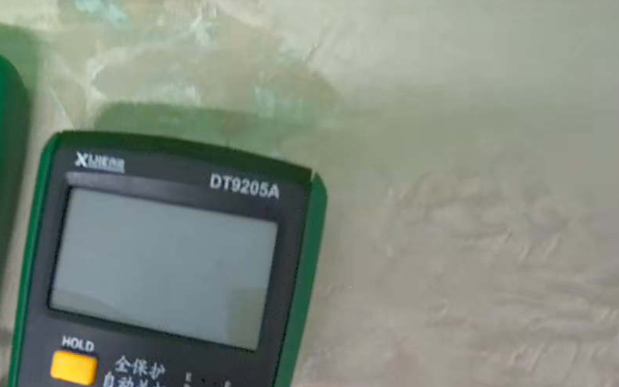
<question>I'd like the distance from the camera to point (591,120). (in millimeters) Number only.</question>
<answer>194</answer>
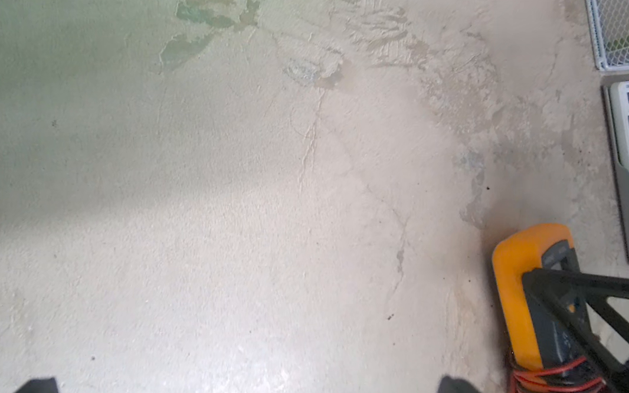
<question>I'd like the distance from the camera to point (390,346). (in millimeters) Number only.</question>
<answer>268</answer>
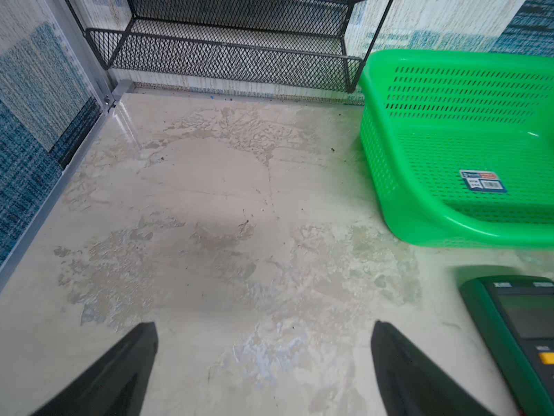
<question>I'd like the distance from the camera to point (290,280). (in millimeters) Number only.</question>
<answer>244</answer>
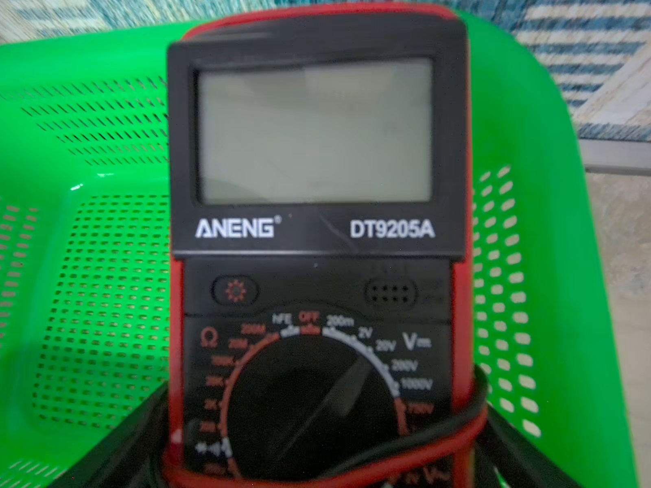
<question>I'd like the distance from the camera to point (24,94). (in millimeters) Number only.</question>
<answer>164</answer>
